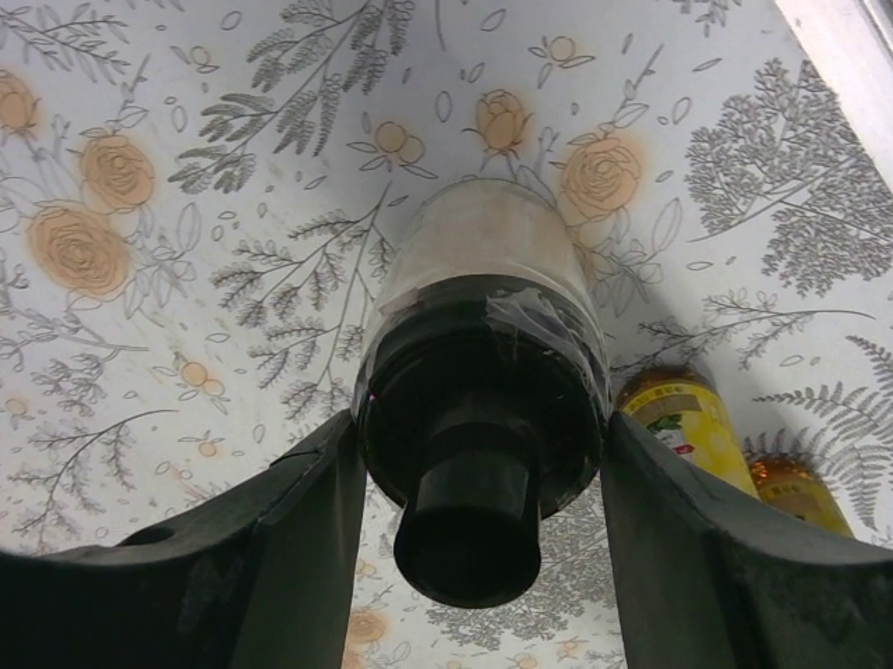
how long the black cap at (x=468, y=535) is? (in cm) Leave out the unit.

3.2

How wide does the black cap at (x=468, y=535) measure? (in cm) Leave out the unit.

2.2

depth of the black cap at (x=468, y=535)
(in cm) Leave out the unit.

9.8

